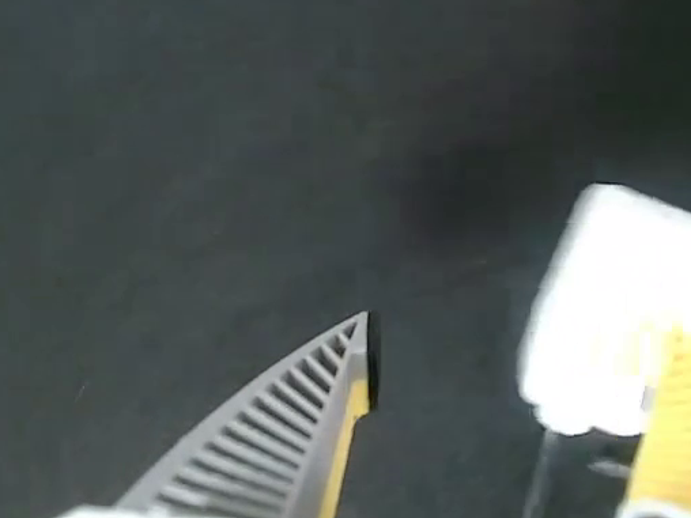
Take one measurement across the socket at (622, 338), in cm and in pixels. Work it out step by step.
Actual size ≈ 5.5 cm
Endpoints: (583, 432), (677, 209)
Apparent size = √((677 - 583)² + (432 - 209)²) = 242 px
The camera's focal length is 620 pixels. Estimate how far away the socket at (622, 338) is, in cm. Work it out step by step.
Distance from the camera = focal length · actual size / apparent size = 620 · 5.5 / 242 = 14.1 cm
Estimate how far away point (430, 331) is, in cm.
15.3
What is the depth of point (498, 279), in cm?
14.9
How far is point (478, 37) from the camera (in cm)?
14.0
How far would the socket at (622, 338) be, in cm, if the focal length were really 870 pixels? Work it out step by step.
Distance from the camera = focal length · actual size / apparent size = 870 · 5.5 / 242 = 19.8 cm
